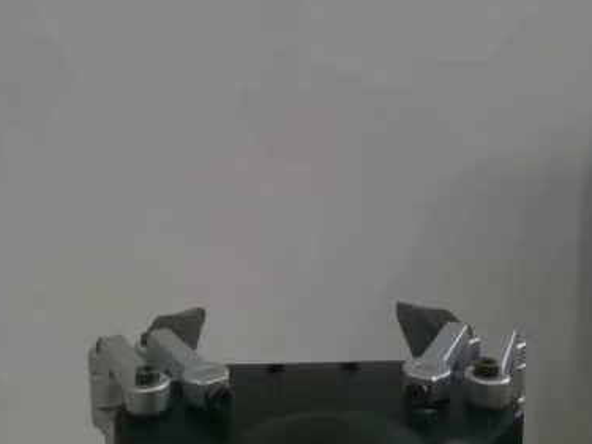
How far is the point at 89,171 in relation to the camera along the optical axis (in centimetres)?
51.0

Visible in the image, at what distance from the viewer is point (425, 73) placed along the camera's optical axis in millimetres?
591

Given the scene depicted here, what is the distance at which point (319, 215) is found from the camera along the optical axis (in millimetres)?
564

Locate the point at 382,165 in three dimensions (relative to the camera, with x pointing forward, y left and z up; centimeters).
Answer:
(58.0, -9.6, 6.4)

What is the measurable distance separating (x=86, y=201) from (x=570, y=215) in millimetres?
553

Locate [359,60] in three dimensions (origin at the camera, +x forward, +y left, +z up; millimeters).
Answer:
(573, -70, 179)

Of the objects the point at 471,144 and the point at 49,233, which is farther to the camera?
the point at 471,144

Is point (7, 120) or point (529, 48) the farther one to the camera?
point (529, 48)

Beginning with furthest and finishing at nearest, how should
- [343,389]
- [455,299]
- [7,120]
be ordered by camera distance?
[455,299] > [7,120] > [343,389]

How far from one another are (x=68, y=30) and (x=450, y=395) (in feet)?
1.643

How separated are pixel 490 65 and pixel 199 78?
338 mm

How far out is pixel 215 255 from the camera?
53.8 centimetres

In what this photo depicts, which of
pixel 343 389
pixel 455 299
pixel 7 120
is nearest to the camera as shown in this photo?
pixel 343 389

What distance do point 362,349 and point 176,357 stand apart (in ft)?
1.425

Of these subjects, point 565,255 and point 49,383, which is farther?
point 565,255

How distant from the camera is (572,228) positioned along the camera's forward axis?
63.1cm

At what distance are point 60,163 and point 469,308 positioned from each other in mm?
467

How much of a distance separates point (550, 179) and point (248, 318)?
39.4 centimetres

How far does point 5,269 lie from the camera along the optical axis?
0.491m

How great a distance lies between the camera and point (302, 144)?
560 millimetres

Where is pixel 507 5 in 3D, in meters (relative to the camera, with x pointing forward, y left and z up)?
(0.611, -0.252, 0.257)

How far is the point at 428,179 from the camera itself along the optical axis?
1.943 feet

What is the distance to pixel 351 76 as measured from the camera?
571mm
